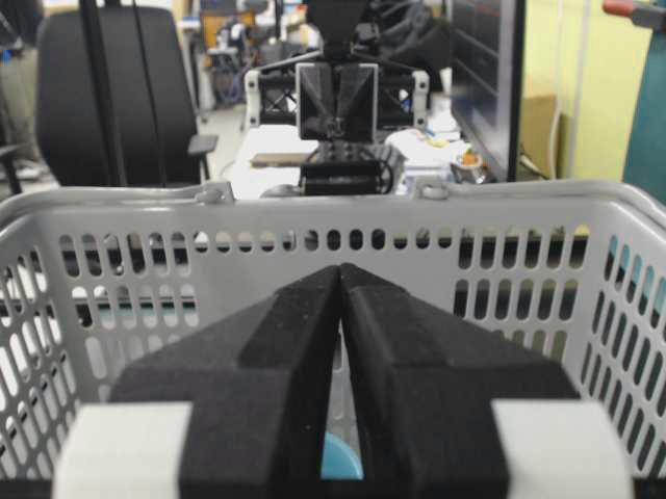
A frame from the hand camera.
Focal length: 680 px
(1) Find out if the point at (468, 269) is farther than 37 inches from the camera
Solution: No
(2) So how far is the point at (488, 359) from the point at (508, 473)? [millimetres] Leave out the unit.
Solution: 19
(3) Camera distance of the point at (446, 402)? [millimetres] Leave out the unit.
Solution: 80
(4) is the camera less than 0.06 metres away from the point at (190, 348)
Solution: No
